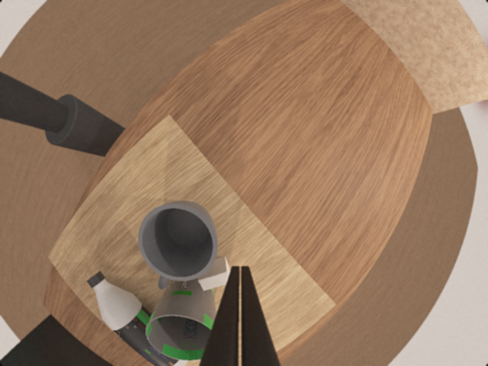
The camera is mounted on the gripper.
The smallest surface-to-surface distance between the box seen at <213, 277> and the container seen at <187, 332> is 0.010 m.
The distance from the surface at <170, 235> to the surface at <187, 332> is 0.147 m.
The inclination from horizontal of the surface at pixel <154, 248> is 88 degrees.
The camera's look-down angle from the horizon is 82 degrees.
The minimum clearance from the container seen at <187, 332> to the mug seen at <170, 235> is 0.011 m.
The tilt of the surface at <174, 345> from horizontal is 88 degrees.
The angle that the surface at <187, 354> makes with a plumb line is 1 degree.
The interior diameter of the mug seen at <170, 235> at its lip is 0.071 m.
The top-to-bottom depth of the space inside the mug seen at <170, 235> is 0.078 m.
